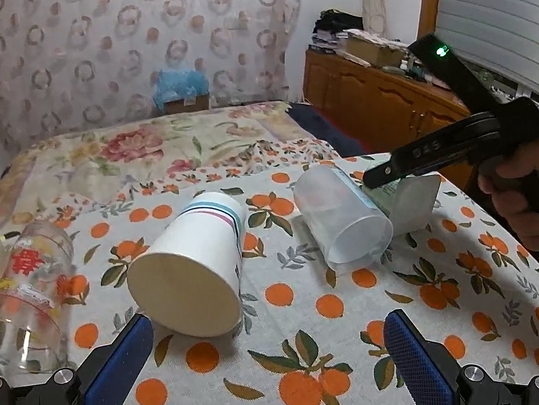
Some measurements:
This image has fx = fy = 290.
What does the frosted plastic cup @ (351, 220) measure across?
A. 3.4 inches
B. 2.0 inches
B.
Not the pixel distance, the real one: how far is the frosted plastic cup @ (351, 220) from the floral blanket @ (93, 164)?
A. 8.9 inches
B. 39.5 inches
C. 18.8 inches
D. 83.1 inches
B.
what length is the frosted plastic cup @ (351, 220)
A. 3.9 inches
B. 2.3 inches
A.
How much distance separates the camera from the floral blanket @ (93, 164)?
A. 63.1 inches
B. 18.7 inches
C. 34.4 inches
C.
